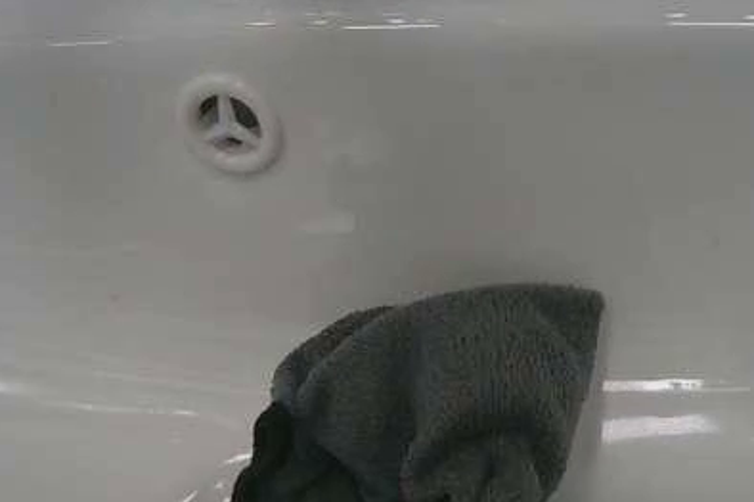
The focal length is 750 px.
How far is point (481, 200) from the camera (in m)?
0.19
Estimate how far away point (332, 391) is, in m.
0.19
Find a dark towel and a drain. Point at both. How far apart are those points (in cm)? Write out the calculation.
Dark towel: pixel (485, 430), depth ~ 17.7 cm
Drain: pixel (234, 131), depth ~ 19.3 cm
Gap across the image ~ 10.0 cm
Depth gap = 19.3 - 17.7 = 1.6 cm
Distance = sqrt(gap across the image**2 + depth gap**2) = sqrt(10.0**2 + 1.6**2) = 10.1 cm
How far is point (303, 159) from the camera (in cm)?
19.7
